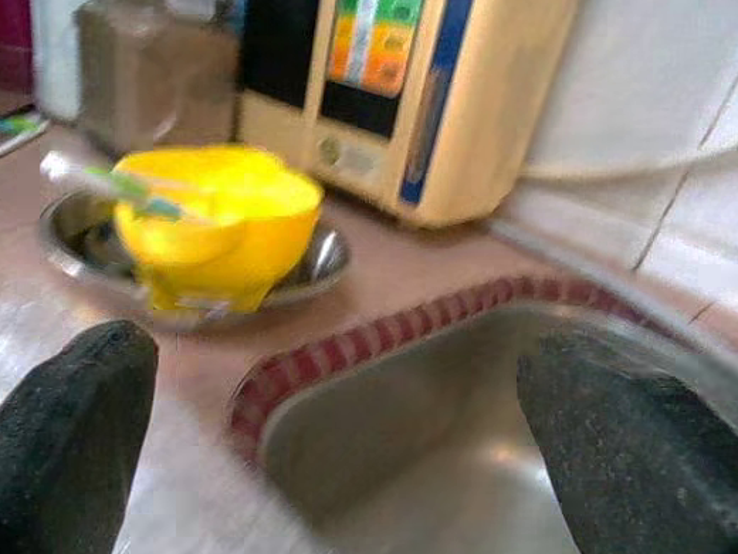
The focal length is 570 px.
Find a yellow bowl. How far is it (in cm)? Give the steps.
Location: (237, 243)
Opposite edges: (115, 225), (312, 229)
Size in pixels = √((312 - 115)² + (229 - 225)²) = 197 px
Actual size ≈ 9.3 cm
Depth = focal length × actual size / size in pixels = 570 × 9.3 / 197 = 26.9 cm
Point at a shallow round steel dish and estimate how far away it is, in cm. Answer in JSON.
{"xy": [95, 240], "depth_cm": 30.1}
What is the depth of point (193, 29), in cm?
42.2
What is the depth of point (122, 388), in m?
0.084
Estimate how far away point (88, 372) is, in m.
0.076
